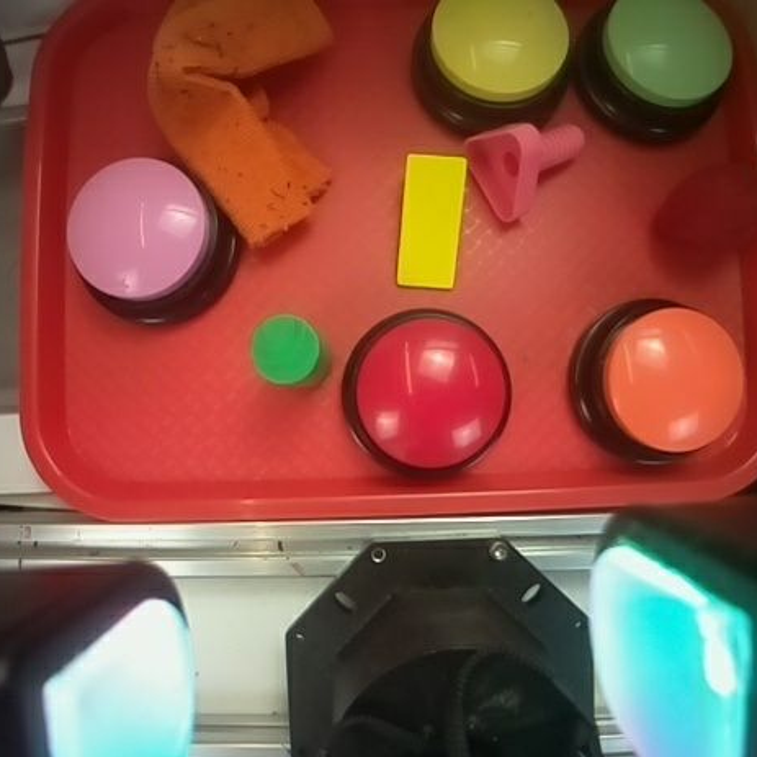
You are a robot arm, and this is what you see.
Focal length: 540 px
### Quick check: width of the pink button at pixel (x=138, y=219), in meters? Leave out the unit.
0.068

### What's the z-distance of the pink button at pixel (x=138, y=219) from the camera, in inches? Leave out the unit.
9.7

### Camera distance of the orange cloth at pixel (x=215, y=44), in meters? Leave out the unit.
0.245

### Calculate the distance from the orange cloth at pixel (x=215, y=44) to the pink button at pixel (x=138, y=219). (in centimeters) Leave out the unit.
9.1

